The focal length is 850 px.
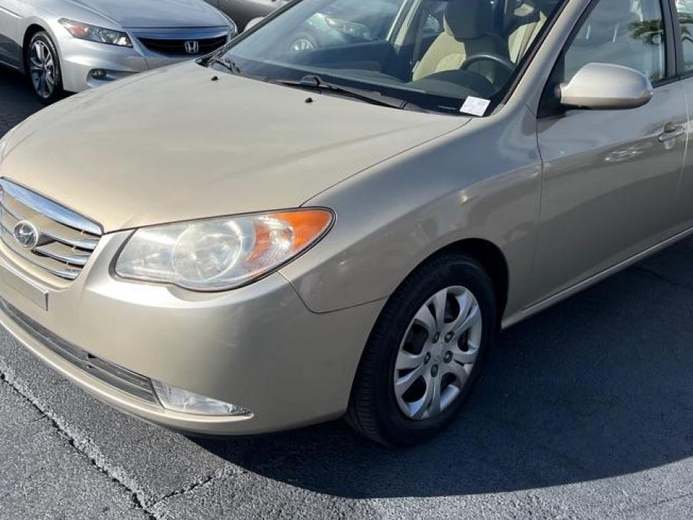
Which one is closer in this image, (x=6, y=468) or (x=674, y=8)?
(x=6, y=468)

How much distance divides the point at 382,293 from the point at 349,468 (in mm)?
681

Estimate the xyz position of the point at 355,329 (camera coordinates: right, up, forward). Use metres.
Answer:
(0.03, -0.20, 2.54)

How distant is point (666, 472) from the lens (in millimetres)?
2932

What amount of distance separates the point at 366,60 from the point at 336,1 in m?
0.66

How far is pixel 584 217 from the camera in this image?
333 centimetres

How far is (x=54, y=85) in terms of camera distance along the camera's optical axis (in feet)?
25.0

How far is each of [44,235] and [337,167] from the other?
0.94 metres

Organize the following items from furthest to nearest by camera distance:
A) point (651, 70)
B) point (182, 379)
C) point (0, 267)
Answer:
point (651, 70)
point (0, 267)
point (182, 379)

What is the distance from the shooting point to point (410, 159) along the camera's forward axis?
2.68 meters

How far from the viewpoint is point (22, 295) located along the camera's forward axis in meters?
2.77

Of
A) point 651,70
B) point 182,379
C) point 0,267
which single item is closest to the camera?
point 182,379

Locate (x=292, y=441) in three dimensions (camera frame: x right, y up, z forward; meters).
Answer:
(-0.19, -0.63, 3.01)

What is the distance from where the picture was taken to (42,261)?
2.70 m

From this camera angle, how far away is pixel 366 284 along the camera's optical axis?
98.5 inches

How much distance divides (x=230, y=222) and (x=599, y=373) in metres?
1.88

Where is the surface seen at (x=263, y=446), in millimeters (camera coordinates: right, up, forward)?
(-284, -637, 2968)

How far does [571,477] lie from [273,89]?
5.99ft

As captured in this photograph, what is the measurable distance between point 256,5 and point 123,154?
29.1 ft

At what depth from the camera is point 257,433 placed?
8.40 feet

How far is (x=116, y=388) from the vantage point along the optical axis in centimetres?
261

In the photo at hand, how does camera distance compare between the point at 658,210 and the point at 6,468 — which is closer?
the point at 6,468
